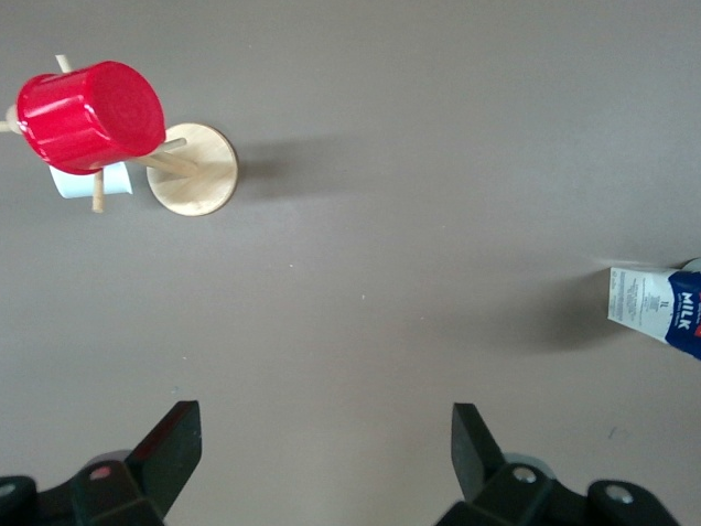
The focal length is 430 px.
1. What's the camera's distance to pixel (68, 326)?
Looks like 24.5 inches.
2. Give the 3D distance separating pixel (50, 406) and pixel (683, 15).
About 40.1 inches.
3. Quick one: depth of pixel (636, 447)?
Estimated at 23.1 inches.
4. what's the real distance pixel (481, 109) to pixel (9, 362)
I'd say 30.2 inches.
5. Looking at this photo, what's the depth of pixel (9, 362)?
It's roughly 24.9 inches from the lens.
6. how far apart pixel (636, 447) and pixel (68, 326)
Approximately 32.6 inches.
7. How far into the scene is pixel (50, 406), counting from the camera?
Maybe 25.0 inches.
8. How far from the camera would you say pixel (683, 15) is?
Roughly 21.0 inches.
